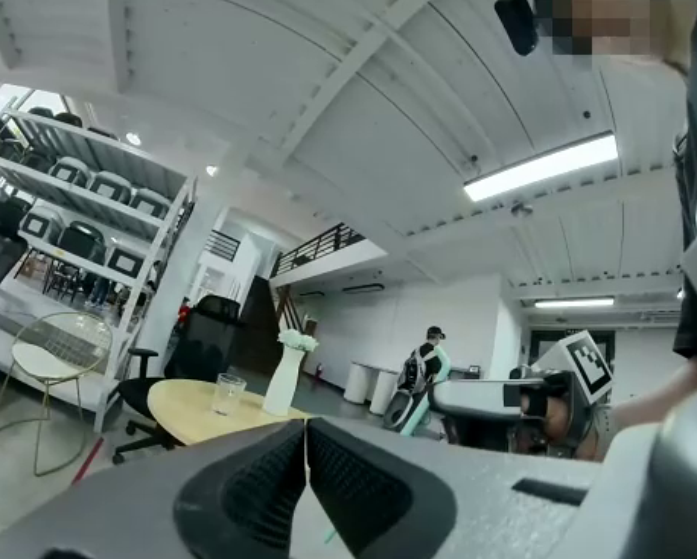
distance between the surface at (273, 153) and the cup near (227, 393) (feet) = 8.2
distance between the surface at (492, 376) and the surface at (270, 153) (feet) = 13.1
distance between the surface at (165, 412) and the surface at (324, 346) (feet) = 17.9
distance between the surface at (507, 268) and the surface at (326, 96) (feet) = 11.0
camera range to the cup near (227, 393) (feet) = 1.6
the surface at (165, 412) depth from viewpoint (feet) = 1.2
